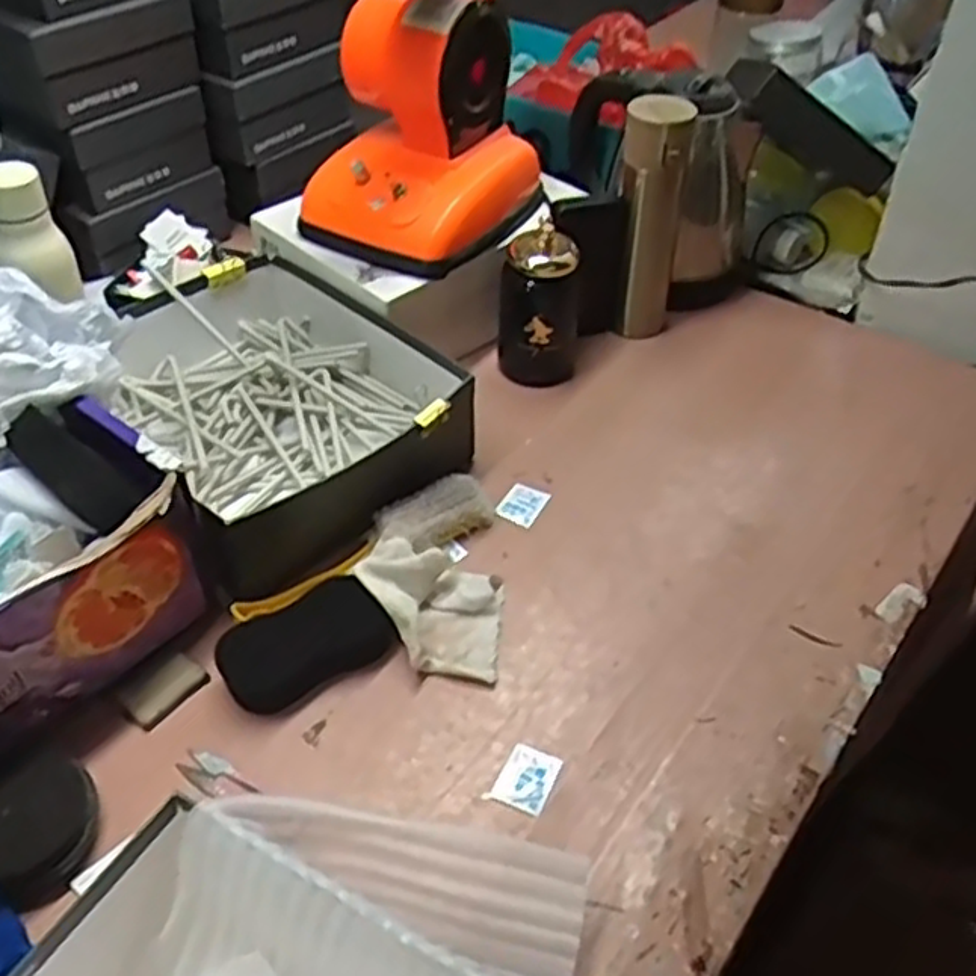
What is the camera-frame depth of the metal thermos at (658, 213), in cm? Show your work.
Opposite edges: (665, 95), (627, 338)
Actual size across the view ≈ 24.5 cm
Size in the image = √((665 - 627)² + (338 - 95)²) = 246 px
Focal length ≈ 940 px
Distance from the camera = focal length × actual size / size in the image = 940 × 24.5 / 246 = 93.6 cm
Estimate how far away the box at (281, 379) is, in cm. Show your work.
Opposite edges: (134, 307), (293, 586)
Actual size across the view ≈ 29.4 cm
Size in the image = √((293 - 134)² + (586 - 307)²) = 321 px
Distance from the camera = focal length × actual size / size in the image = 940 × 29.4 / 321 = 86.1 cm
